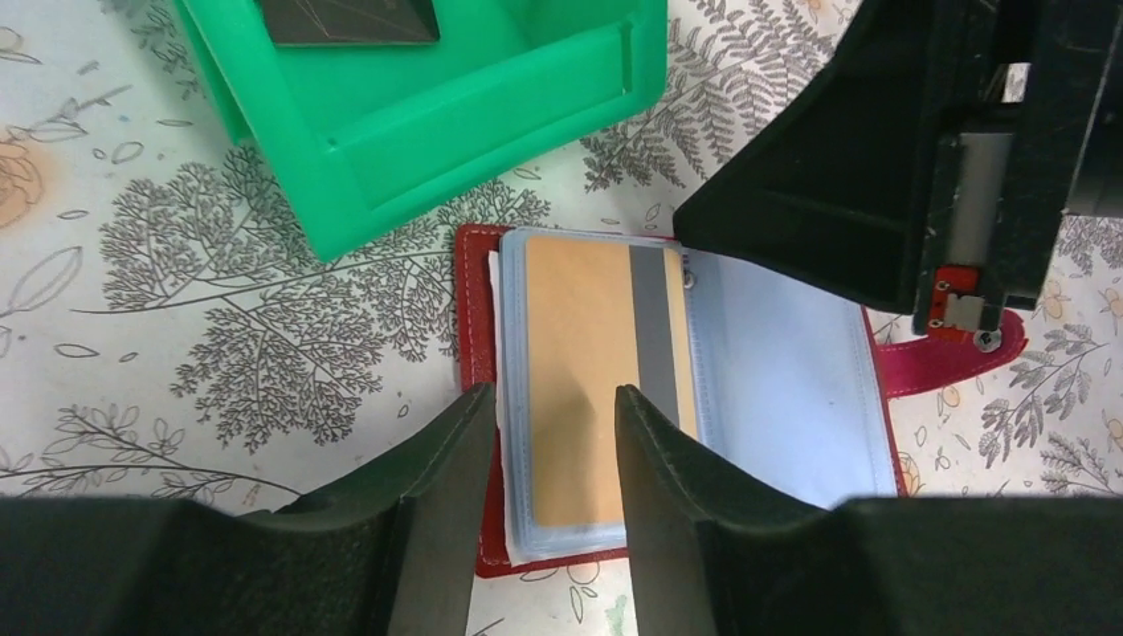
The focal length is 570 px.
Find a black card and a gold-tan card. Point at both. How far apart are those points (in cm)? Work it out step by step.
Black card: at (298, 29), depth ≈ 17.7 cm
Gold-tan card: at (605, 298), depth ≈ 18.1 cm
Gap in the image plane ≈ 12.8 cm
Depth gap = 18.1 - 17.7 = 0.4 cm
Straight-line distance = sqrt(gap in the image plane^2 + depth gap^2) = sqrt(12.8^2 + 0.4^2) = 12.8 cm
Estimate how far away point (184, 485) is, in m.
0.142
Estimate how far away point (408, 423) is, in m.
0.163
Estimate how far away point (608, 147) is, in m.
0.210
